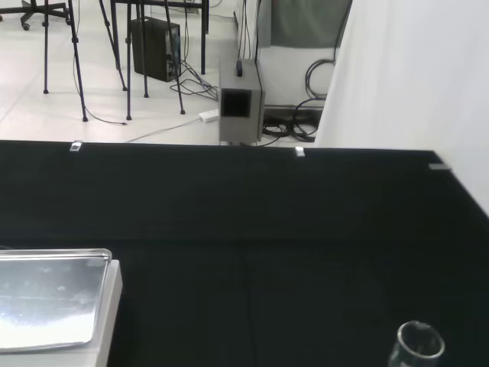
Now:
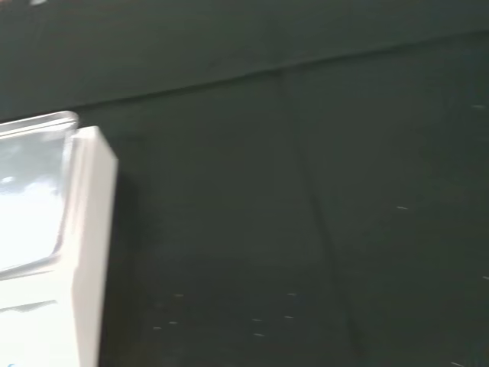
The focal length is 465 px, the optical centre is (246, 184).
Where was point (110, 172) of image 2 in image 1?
[119, 292]
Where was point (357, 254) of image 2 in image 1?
out of view
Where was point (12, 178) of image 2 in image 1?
[64, 288]
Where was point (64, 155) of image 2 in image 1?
[101, 278]
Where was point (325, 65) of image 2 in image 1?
[272, 244]
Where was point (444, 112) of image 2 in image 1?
[341, 291]
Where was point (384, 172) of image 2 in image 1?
[298, 324]
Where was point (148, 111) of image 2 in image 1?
[148, 252]
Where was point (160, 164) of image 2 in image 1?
[153, 292]
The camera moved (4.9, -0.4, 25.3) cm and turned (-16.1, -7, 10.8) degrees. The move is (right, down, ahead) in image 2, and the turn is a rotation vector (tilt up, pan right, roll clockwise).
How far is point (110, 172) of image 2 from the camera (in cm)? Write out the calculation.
Same point in image 1: (119, 292)
Lens distortion: small
With the camera's turn undone = (119, 292) rotated by (16.1, 7, -10.8) degrees = (190, 175)
Shift in x = 190 - 110 = 80 px
Pixels from centre = 190 - 246 = -56 px
Depth = (focal length * move right - pixels from centre * move ahead) / shift = (465 * 4.9 - (-56) * 25.3) / 80 = (2278.5 - (-1416.8)) / 80 = 3695.3 / 80 = 46.2 cm
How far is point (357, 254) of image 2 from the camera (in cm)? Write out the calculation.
Same point in image 1: out of view, so can't triangulate
Depth by eye: about 37.7 cm
